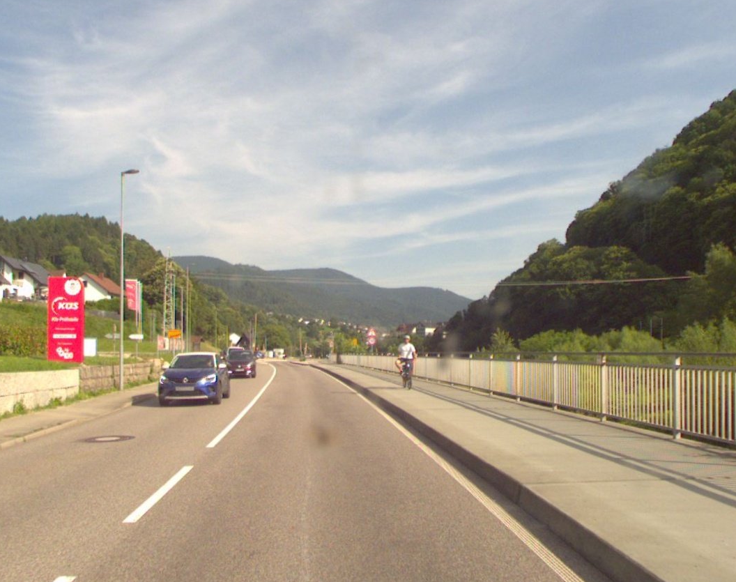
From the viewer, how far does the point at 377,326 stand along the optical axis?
50089 mm

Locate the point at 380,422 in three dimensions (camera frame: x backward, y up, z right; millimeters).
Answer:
(-14269, -2755, 220)

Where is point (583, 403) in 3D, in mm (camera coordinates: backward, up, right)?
(-12954, -2109, 3964)

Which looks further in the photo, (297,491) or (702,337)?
(702,337)

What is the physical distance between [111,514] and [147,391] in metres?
19.1

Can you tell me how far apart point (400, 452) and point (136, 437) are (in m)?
5.16

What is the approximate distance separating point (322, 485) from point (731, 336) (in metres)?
41.8

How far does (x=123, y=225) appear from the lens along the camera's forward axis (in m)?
25.0

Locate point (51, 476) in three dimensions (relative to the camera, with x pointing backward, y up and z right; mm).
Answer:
(-8165, -2331, -4065)

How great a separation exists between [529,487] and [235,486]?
3162 mm

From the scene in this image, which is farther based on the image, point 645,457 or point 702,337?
point 702,337

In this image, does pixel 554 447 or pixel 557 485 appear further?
pixel 554 447

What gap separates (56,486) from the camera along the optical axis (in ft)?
24.5

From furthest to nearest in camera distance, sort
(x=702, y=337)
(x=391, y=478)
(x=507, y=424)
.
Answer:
(x=702, y=337) > (x=507, y=424) > (x=391, y=478)

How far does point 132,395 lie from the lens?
22.2 meters

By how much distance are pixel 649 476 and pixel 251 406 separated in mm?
13078

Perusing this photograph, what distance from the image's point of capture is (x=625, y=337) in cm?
7182

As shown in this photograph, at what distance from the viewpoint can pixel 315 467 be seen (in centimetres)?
850

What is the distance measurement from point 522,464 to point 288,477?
8.81 feet

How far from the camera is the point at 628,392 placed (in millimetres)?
11136

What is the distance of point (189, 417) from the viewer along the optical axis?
1544cm

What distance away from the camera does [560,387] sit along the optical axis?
14.1m

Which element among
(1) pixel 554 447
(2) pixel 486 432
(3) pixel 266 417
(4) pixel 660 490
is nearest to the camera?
(4) pixel 660 490
